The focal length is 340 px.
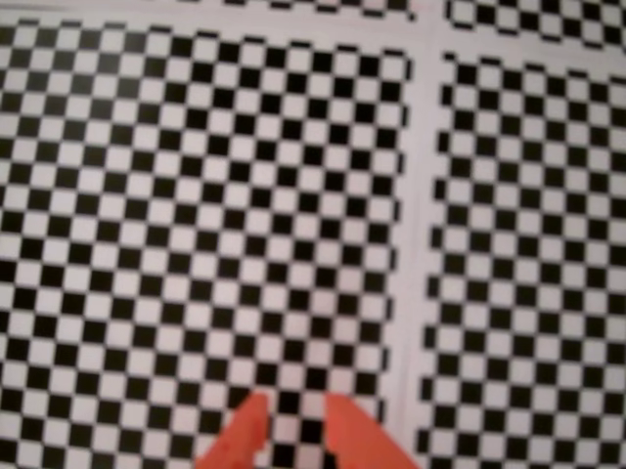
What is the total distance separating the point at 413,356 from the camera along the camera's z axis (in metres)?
0.089

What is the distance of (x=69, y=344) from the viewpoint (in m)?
0.087

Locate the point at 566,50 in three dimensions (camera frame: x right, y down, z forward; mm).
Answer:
(72, -54, 95)

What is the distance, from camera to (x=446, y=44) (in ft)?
0.309

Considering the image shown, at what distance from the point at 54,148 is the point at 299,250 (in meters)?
0.071

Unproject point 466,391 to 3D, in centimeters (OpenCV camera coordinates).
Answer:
(4.0, 4.0, 8.9)

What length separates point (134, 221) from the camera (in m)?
0.090

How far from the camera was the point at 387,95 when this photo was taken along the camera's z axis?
0.093m

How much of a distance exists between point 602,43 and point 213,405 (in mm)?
148

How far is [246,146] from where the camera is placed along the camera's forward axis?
9.2 cm

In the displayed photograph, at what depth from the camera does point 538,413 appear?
0.089 m

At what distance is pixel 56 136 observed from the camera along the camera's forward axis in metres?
0.090

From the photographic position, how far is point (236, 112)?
0.302ft

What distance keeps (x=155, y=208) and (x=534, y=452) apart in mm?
119

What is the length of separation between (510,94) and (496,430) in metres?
0.090

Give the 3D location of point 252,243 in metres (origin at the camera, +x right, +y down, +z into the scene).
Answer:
(-0.016, 0.001, 0.090)

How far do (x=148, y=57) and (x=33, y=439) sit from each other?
105 millimetres
